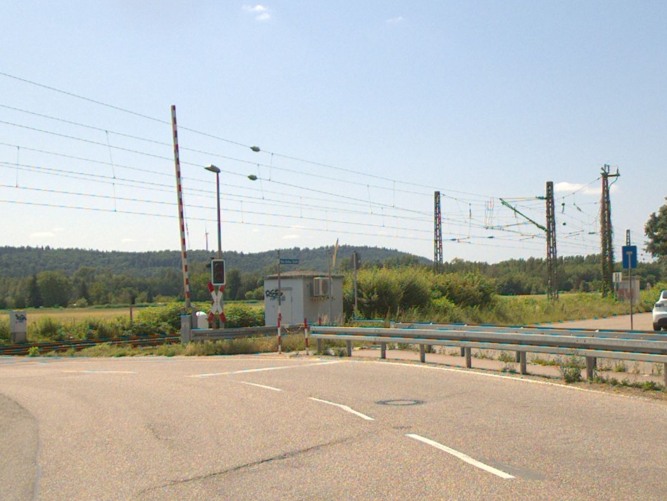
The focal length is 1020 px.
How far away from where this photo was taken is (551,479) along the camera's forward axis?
331 inches

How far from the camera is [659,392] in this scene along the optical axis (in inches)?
585

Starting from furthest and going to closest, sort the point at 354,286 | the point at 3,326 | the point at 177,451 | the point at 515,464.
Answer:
the point at 3,326
the point at 354,286
the point at 177,451
the point at 515,464

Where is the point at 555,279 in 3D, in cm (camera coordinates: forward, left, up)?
(7072, -1546, -190)

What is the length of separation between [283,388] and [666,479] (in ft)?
32.8

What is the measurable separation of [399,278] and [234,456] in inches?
1263

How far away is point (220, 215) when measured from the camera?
110 ft

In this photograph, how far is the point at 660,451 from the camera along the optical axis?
988 centimetres

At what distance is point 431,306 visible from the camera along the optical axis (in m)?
43.4

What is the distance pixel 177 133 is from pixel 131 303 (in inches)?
994

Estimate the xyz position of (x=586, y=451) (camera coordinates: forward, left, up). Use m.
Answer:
(10.06, -2.54, -1.91)

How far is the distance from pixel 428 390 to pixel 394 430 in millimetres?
4559

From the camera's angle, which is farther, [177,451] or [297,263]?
[297,263]

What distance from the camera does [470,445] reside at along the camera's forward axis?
34.6 feet

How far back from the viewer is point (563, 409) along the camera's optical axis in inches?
535

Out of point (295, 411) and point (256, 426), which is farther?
point (295, 411)

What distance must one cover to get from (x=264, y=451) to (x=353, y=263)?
25.4m

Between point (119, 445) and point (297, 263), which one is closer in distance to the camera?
point (119, 445)

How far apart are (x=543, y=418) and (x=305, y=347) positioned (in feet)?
63.2

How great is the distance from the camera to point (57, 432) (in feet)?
41.6

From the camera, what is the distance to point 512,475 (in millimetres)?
8615

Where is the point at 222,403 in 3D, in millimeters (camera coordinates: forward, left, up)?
(15665, 1681, -2216)

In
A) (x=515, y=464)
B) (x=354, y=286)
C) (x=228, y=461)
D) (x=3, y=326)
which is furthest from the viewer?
(x=3, y=326)
